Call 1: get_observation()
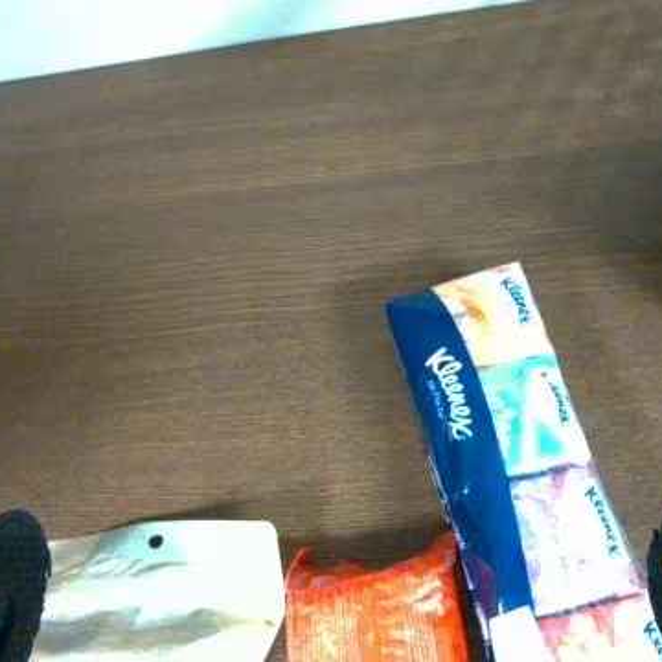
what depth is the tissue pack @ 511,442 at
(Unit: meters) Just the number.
0.261

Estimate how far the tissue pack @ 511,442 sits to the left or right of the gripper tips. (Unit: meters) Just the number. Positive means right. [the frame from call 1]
0.064

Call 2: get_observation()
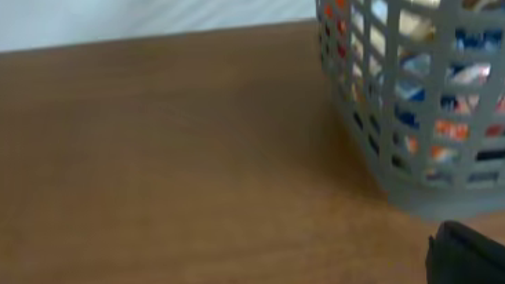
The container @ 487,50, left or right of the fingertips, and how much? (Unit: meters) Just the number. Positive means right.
0.151

